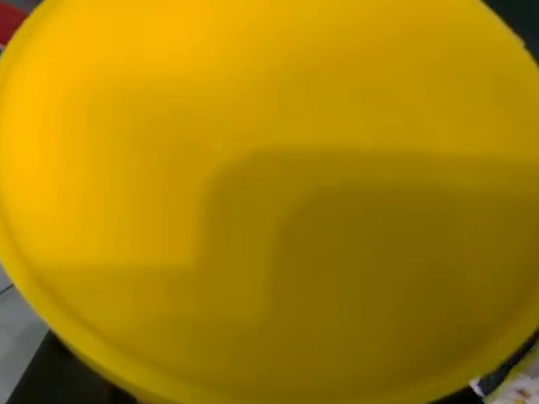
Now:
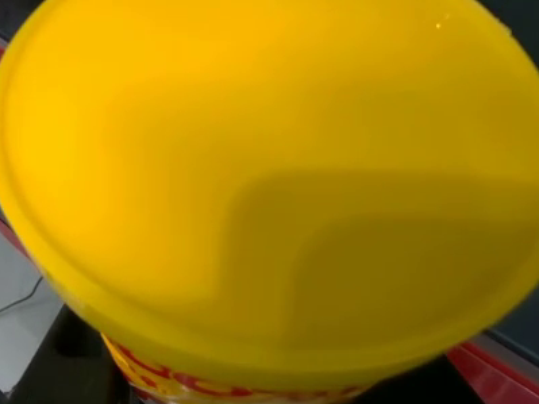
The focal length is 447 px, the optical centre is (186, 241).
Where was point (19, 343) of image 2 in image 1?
[9, 331]
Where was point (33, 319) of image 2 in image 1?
[20, 306]
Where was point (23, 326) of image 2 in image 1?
[11, 313]
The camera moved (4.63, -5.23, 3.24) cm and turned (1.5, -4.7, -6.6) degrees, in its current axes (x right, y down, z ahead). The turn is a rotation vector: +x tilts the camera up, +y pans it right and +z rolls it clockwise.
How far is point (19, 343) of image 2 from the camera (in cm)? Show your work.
Match in image 1: (9, 331)
Lens distortion: small
With the camera's turn undone = (9, 331) rotated by (-1.5, 4.7, 6.6) degrees = (40, 322)
Parallax in x = 40 - 19 = 21 px
Pixels from centre = 40 - 186 = -146 px
Depth = (focal length * move right - pixels from centre * move ahead) / parallax = (447 * 4.63 - (-146) * 3.24) / 21 = (2069.61 - (-473.04)) / 21 = 2542.65 / 21 = 121.1 cm
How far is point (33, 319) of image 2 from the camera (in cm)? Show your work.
Match in image 1: (20, 306)
Lens distortion: small
With the camera's turn undone = (20, 306) rotated by (-1.5, 4.7, 6.6) degrees = (53, 299)
Parallax in x = 53 - 33 = 20 px
Pixels from centre = 53 - 186 = -133 px
Depth = (focal length * move right - pixels from centre * move ahead) / parallax = (447 * 4.63 - (-133) * 3.24) / 20 = (2069.61 - (-430.92)) / 20 = 2500.53 / 20 = 125.0 cm
